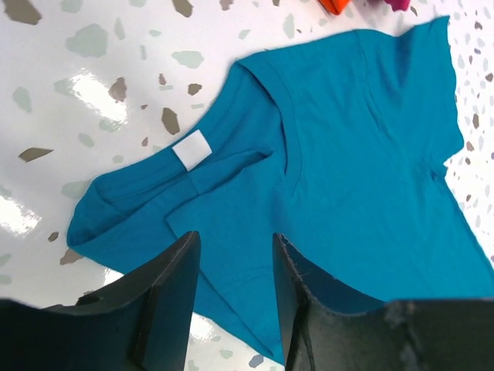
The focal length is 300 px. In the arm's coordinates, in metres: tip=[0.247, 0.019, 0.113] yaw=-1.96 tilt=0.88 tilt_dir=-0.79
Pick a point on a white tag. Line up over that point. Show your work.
White tag: at (193, 148)
Going straight down, the gripper lands at: (186, 212)
Gap right in the picture ≈ 0.006 m
Gap up in the picture ≈ 0.050 m
Picture right, in the arm's axes = (cos(yaw), sin(yaw)) = (cos(-1.96), sin(-1.96)) = (-0.379, -0.925)
Picture up, in the arm's axes = (-sin(yaw), cos(yaw)) = (0.925, -0.379)
Move = gap right · picture right + gap up · picture up = 0.006 · (-0.379, -0.925) + 0.050 · (0.925, -0.379) = (0.044, -0.025) m
Target = tip + move = (0.247, 0.019) + (0.044, -0.025) = (0.291, -0.006) m
Length of the move = √(0.044² + (-0.025)²) = 0.051 m
Already lined up (within 0.02 m)? 0.051 ≥ 0.02, so no
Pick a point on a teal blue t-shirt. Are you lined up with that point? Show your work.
Teal blue t-shirt: at (332, 133)
Going straight down, the gripper lands at: (186, 212)
Gap right in the picture ≈ 0.151 m
Gap up in the picture ≈ 0.072 m
Picture right, in the arm's axes = (cos(yaw), sin(yaw)) = (cos(-1.96), sin(-1.96)) = (-0.379, -0.925)
Picture up, in the arm's axes = (-sin(yaw), cos(yaw)) = (0.925, -0.379)
Move = gap right · picture right + gap up · picture up = 0.151 · (-0.379, -0.925) + 0.072 · (0.925, -0.379) = (0.009, -0.167) m
Target = tip + move = (0.247, 0.019) + (0.009, -0.167) = (0.256, -0.148) m
Length of the move = √(0.009² + (-0.167)²) = 0.167 m
Lined up (within 0.02 m)? 0.167 ≥ 0.02, so no
